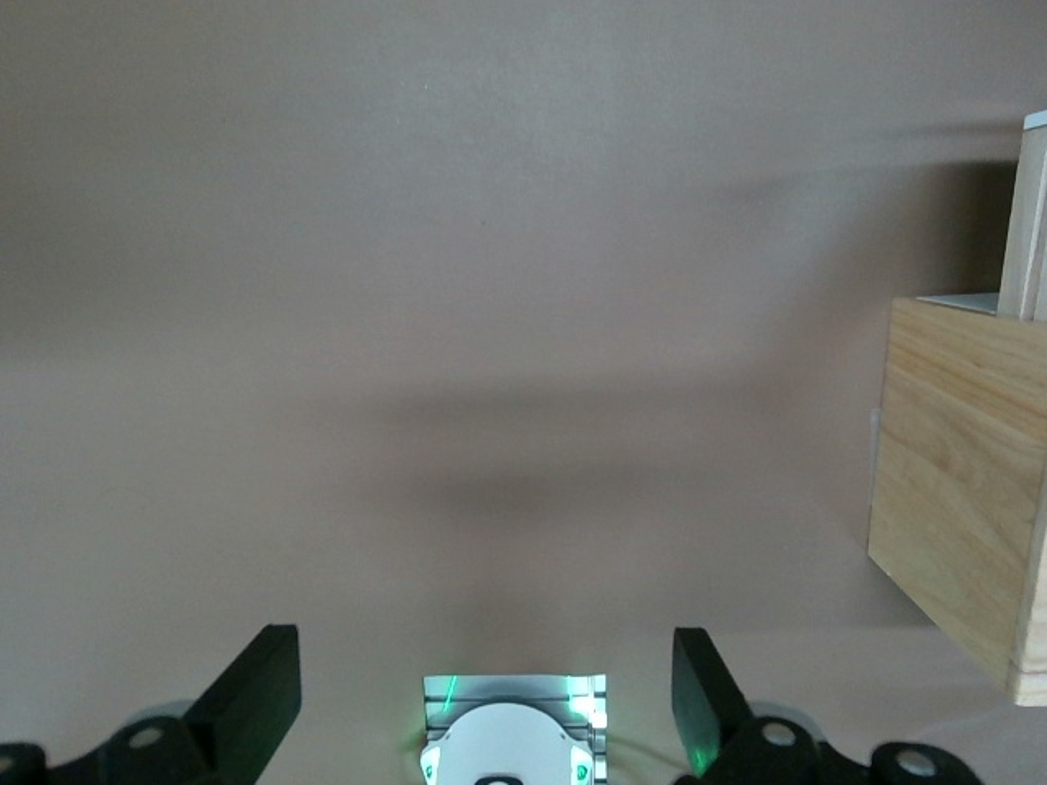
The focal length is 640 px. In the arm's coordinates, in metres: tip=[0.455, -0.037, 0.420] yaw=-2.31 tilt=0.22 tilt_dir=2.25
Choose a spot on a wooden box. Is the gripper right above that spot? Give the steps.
Wooden box: at (957, 524)
Where the gripper would land: (530, 342)
Gap right in the picture ≈ 0.299 m
Gap up in the picture ≈ -0.111 m
Picture right, in the arm's axes = (cos(yaw), sin(yaw)) = (cos(-2.31), sin(-2.31)) = (-0.674, -0.739)
Picture up, in the arm's axes = (-sin(yaw), cos(yaw)) = (0.739, -0.674)
Move = gap right × picture right + gap up × picture up = 0.299 × (-0.674, -0.739) + (-0.111) × (0.739, -0.674) = (-0.284, -0.146) m
New position = tip + move = (0.455, -0.037) + (-0.284, -0.146) = (0.171, -0.183) m
Distance to move = √((-0.284)² + (-0.146)²) = 0.319 m
Lined up (within 0.02 m)? 0.319 ≥ 0.02, so no
